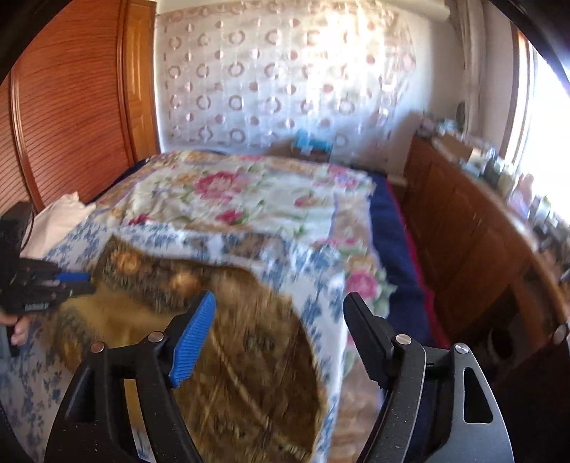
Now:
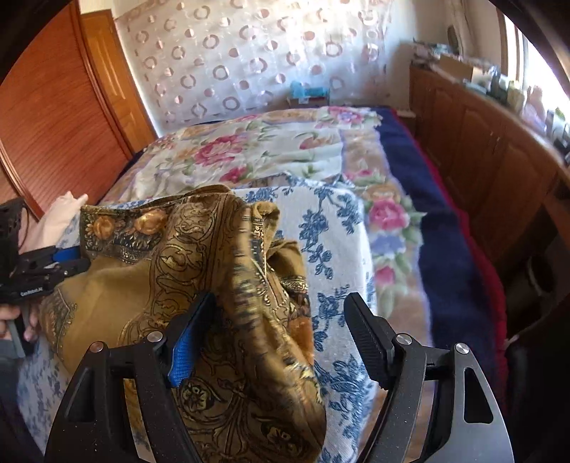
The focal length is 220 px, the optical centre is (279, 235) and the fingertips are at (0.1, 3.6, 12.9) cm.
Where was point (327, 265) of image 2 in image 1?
[317, 343]
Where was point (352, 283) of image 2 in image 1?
[332, 357]
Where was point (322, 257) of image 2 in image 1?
[315, 337]
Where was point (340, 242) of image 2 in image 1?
[329, 328]
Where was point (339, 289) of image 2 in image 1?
[324, 359]
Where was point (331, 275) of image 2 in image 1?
[319, 350]
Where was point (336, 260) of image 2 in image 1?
[324, 341]
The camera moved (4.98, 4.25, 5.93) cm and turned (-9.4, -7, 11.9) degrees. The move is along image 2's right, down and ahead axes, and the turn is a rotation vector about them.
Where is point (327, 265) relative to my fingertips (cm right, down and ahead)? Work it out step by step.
Same point in image 1: (317, 343)
Lens distortion: too large to triangulate
Estimated depth ≈ 15.2 cm
Right of the camera = (x - centre x) × depth / focal length = (327 - 279) × 15.2 / 220 = 3.3 cm
Down from the camera = (y - centre y) × depth / focal length = (265 - 235) × 15.2 / 220 = 2.1 cm
Offset = (right, down, depth) - fingertips = (3.3, 2.1, 15.2) - (0.1, 3.6, 12.9) = (3.2, -1.5, 2.3) cm
Between the fingers? no
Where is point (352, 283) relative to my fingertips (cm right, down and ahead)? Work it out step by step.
Same point in image 1: (332, 357)
Lens distortion: too large to triangulate
Estimated depth ≈ 13.9 cm
Right of the camera ≈ 4.9 cm
Down from the camera ≈ 3.2 cm
Offset = (right, down, depth) - fingertips = (4.9, 3.2, 13.9) - (0.1, 3.6, 12.9) = (4.8, -0.4, 1.0) cm
Between the fingers? maybe
